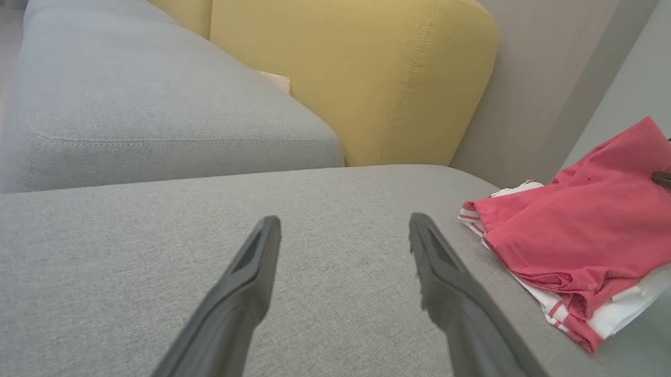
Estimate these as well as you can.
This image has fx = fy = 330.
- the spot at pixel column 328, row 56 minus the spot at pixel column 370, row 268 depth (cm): 55.5
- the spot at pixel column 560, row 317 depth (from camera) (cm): 28.2
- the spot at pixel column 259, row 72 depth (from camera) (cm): 109.5
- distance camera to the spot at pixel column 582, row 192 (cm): 31.1
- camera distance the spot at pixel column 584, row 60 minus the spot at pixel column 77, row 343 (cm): 51.1
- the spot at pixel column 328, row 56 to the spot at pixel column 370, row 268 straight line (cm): 68.3
